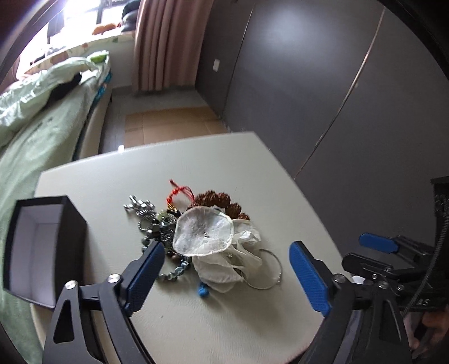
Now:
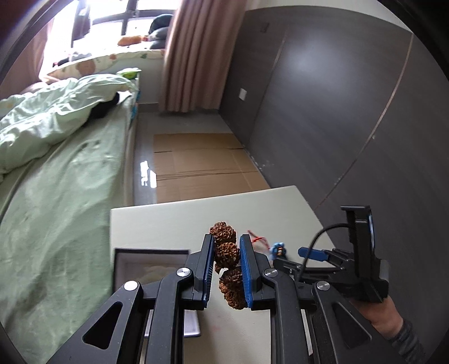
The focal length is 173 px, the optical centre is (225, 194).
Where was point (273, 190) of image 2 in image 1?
[220, 136]
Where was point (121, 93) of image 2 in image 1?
[82, 74]
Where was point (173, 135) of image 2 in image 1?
[145, 113]
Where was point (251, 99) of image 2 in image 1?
[224, 68]
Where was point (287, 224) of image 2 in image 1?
[234, 173]
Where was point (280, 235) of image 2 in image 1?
[220, 187]
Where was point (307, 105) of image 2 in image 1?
[279, 63]
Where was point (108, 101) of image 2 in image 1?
[68, 82]
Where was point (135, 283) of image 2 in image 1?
on the gripper
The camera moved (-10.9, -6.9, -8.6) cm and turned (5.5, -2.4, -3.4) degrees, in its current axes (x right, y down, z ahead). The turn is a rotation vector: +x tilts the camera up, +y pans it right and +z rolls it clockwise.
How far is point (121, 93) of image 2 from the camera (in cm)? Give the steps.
Match in image 1: (82, 74)
Lens distortion: too large to triangulate
Depth by eye ≈ 63.6 cm
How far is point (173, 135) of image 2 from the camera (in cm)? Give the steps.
Match in image 1: (145, 113)
Lens distortion: too large to triangulate
Depth by eye ≈ 126.8 cm
